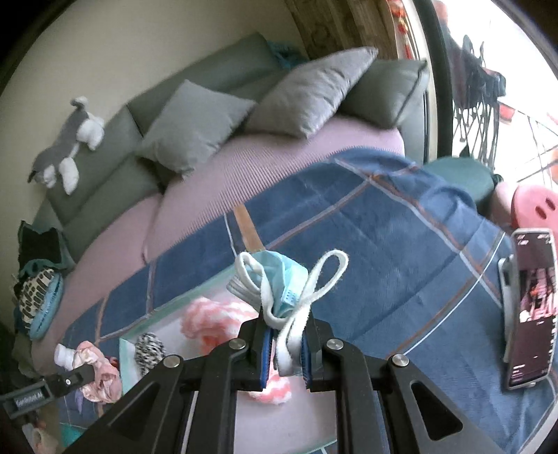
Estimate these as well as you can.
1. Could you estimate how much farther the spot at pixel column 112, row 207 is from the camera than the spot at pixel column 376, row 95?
It's 34.5cm deeper.
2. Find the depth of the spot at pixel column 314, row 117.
I'd estimate 44.7cm.
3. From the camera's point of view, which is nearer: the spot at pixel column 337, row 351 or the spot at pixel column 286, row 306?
The spot at pixel column 337, row 351, it seems.
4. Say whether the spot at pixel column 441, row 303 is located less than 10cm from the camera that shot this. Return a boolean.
false
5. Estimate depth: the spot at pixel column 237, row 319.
Its depth is about 18.8cm.
